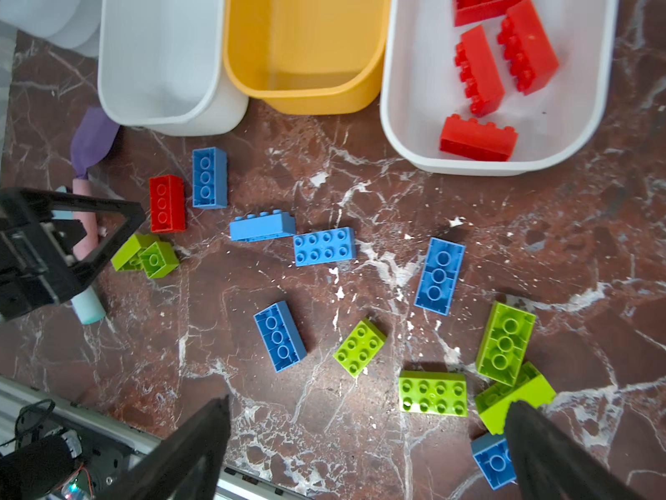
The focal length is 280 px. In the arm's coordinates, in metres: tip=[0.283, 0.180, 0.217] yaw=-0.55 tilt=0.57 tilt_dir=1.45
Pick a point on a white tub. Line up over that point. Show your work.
White tub: at (580, 86)
Spot straight below the gripper: (411, 311)
Offset right in the image ≈ 0.139 m
Offset up in the image ≈ 0.179 m
Image right, in the arm's axes = (cos(yaw), sin(yaw)) = (cos(-0.55), sin(-0.55)) = (0.853, -0.523)
Image up, in the arm's axes = (-sin(yaw), cos(yaw)) = (0.523, 0.853)
Move = offset right * image right + offset up * image up = 0.139 * (0.853, -0.523) + 0.179 * (0.523, 0.853) = (0.212, 0.080) m
New position = tip + move = (0.283, 0.180) + (0.212, 0.080) = (0.495, 0.260) m
Distance to move = sqrt(0.212^2 + 0.080^2) = 0.227 m
Lined up to begin with (within 0.02 m)? 0.227 >= 0.02, so no
